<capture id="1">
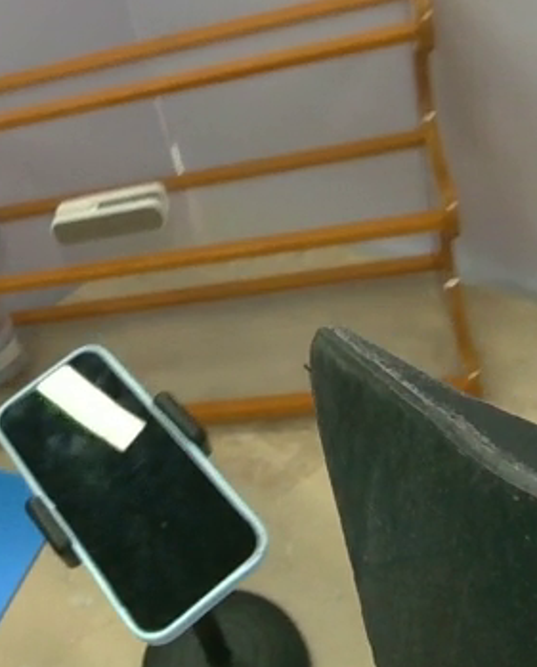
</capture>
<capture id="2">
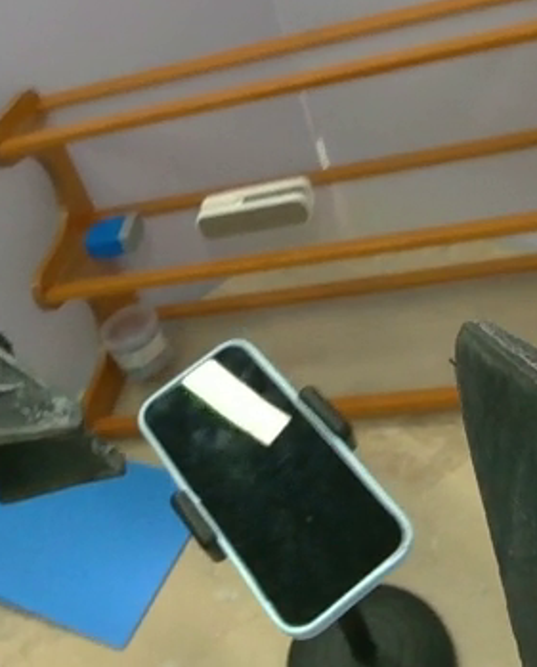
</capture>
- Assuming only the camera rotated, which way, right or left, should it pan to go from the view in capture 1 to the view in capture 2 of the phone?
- Left.
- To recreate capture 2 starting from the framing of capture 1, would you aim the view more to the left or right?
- Left.
